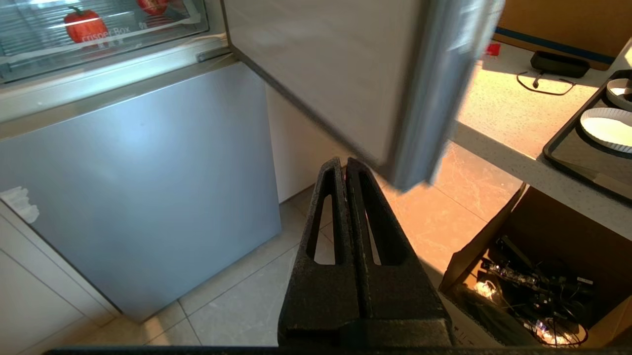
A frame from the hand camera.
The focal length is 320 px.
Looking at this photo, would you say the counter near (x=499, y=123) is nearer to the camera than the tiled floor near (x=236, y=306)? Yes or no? Yes.
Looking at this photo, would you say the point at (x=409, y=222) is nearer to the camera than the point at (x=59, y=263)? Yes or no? No.
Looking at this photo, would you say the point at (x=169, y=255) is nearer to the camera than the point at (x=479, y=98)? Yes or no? No.
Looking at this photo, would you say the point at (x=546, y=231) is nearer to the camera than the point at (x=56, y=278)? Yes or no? No.
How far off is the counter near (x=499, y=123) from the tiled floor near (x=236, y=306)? 101.3 cm.
